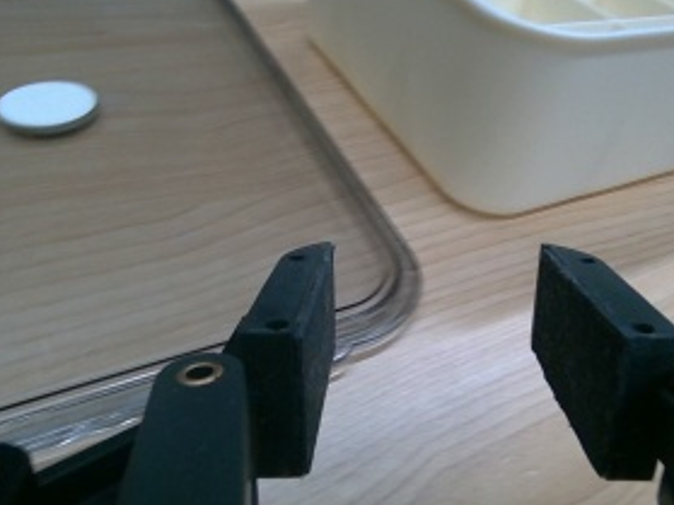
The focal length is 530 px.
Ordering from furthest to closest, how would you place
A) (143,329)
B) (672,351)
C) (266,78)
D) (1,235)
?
(266,78) > (1,235) > (143,329) > (672,351)

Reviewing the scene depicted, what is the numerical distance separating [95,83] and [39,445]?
175 millimetres

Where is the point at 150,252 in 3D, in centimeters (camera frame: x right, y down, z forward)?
(-6.0, 0.0, 17.7)

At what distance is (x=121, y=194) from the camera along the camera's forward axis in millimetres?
196

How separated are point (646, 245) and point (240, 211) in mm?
159

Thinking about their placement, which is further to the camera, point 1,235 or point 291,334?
point 1,235

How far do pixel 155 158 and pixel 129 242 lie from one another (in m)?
0.05

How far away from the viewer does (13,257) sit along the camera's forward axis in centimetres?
17.1

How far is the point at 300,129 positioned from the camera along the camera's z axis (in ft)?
0.77

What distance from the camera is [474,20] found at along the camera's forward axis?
15.6 centimetres

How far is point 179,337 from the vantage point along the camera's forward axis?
0.15 meters

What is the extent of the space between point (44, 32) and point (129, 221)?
0.15 m

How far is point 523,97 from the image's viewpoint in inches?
6.36

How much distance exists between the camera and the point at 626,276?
18.6cm

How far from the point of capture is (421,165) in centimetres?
21.9

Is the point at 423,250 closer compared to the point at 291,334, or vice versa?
the point at 291,334

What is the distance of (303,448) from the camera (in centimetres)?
7.4

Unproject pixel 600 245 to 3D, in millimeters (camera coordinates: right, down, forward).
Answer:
(103, -3, 197)

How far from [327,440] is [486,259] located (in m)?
0.09

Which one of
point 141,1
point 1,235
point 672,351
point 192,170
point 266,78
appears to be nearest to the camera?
point 672,351

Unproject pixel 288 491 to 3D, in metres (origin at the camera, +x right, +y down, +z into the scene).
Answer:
(-0.011, 0.057, 0.126)

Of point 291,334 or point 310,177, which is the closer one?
point 291,334
